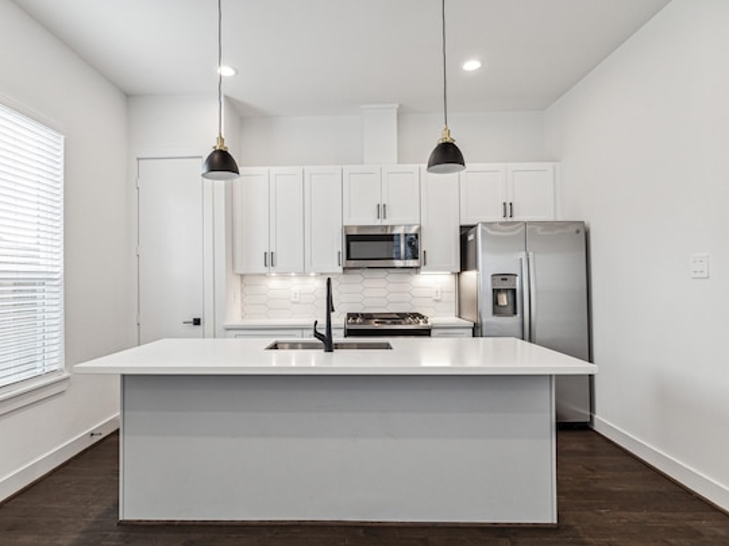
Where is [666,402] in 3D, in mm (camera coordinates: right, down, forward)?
(1912, 827, 2918)

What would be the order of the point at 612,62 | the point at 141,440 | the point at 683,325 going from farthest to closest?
the point at 612,62 → the point at 683,325 → the point at 141,440

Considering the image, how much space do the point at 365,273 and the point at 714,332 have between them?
2756 millimetres

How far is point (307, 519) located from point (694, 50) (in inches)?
132

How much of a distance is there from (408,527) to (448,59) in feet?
10.3

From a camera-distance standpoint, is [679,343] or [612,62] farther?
[612,62]

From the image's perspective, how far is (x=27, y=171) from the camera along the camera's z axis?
2654 millimetres

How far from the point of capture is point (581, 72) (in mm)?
3719

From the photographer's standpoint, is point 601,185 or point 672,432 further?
point 601,185

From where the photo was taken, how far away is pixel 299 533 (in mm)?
2119

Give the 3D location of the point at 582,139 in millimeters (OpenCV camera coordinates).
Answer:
(1839, -1133, 3862)

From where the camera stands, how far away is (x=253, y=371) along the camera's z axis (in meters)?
1.90

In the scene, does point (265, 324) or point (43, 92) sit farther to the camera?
point (265, 324)

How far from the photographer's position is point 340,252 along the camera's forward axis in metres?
4.14

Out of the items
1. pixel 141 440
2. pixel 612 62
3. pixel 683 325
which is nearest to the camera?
pixel 141 440

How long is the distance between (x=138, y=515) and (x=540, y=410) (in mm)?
2076

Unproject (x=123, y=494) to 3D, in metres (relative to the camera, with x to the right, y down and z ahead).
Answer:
(-1.23, 1.12, 2.16)

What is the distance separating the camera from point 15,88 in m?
2.56

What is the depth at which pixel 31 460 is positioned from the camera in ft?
8.56

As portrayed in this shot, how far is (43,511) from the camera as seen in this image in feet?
7.47

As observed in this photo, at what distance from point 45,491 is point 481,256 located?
3457 mm

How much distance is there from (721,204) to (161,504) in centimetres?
334

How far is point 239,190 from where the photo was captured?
411 centimetres
